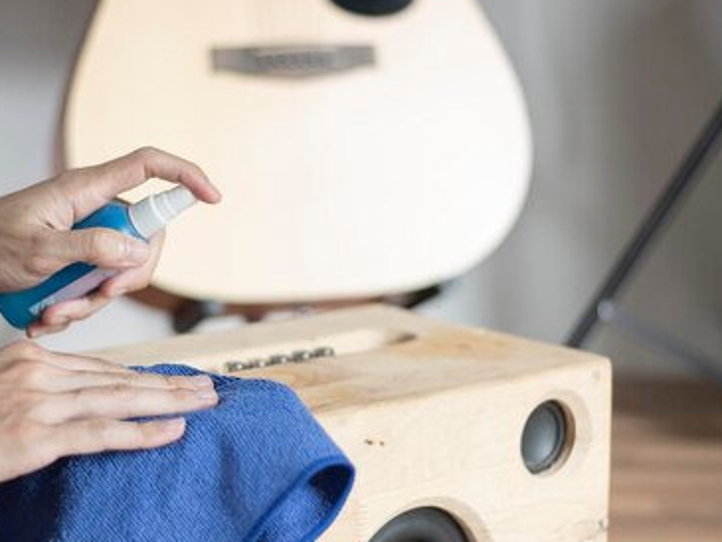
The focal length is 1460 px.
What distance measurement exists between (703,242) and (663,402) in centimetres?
26

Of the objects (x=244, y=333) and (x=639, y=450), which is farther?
(x=639, y=450)

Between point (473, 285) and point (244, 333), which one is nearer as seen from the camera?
point (244, 333)

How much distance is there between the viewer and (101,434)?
79 centimetres

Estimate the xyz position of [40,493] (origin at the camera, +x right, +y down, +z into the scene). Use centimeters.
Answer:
(-19, 13, 84)

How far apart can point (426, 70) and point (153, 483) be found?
895 mm

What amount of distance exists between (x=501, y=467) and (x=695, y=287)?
1198mm

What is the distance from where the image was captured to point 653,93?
2120 millimetres

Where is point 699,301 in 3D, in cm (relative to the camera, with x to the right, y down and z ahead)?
(49, 5, 216)

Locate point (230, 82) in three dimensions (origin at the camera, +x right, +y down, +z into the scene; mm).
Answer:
(-139, -201, 1549)

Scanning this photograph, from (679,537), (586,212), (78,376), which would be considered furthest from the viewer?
(586,212)

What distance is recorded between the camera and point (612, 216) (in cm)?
216

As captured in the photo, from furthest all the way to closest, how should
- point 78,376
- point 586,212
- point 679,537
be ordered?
point 586,212 → point 679,537 → point 78,376

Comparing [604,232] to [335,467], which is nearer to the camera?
[335,467]

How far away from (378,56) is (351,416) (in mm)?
756

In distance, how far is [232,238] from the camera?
1498 mm

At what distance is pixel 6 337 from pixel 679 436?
988mm

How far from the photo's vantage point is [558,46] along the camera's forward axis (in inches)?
83.6

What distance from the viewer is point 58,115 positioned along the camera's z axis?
1.51m

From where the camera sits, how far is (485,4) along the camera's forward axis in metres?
2.11

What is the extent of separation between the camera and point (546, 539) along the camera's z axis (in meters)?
1.08

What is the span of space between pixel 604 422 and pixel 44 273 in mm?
426

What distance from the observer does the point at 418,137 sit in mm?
1595
